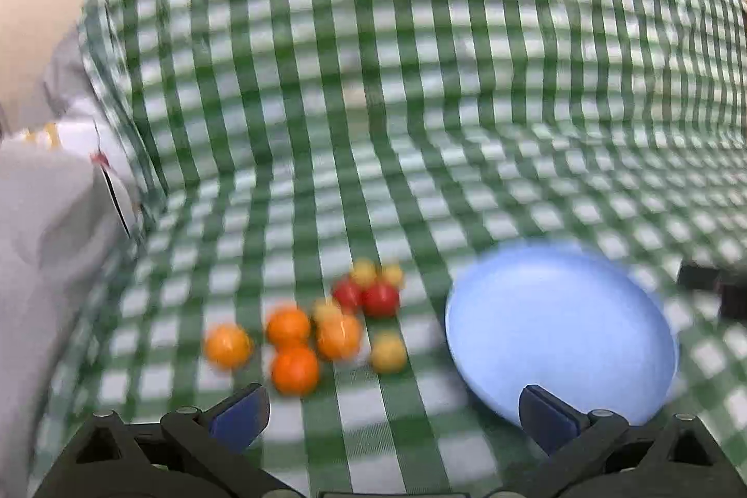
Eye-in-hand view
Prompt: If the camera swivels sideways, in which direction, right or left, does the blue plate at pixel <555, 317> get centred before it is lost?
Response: right

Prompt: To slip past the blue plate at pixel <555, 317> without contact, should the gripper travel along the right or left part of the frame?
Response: left

